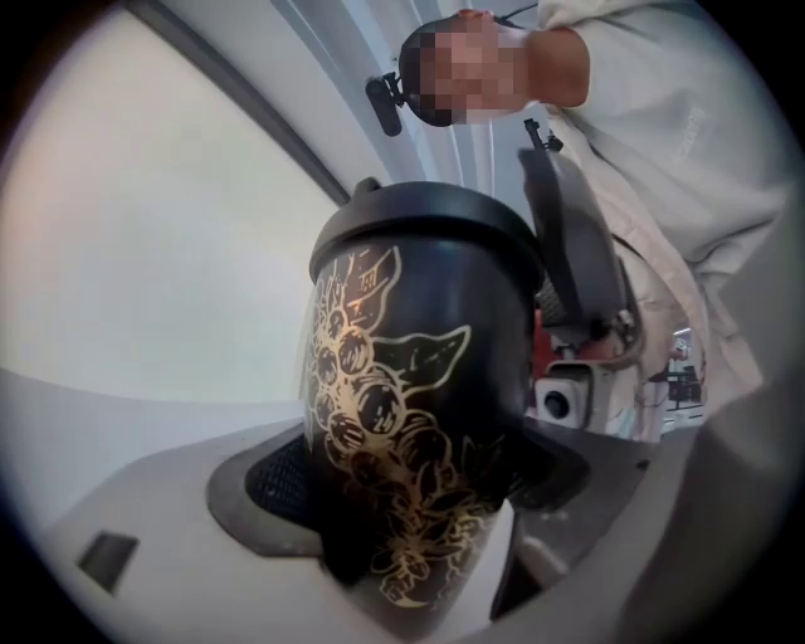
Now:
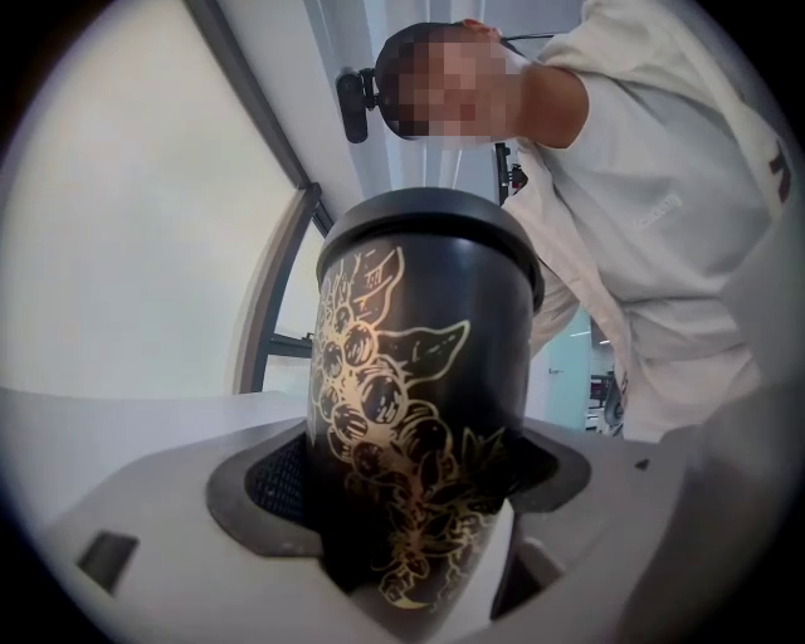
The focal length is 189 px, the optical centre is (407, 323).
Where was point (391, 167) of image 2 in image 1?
[427, 163]
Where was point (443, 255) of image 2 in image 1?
moved
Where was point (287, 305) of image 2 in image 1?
hidden
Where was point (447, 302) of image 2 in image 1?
moved
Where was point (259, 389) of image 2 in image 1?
hidden
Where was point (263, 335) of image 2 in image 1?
hidden
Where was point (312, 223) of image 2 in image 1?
hidden
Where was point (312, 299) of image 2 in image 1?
hidden
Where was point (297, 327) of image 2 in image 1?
hidden
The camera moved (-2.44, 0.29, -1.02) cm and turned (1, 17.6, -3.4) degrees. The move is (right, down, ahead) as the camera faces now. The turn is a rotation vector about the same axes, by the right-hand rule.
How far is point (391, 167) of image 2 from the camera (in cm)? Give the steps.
In image 1: (427, 163)
Lens distortion: too large to triangulate
Depth by eye ≈ 109.5 cm
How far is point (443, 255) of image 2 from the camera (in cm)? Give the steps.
In image 1: it moved, so can't triangulate
Depth by eye ≈ 7.7 cm
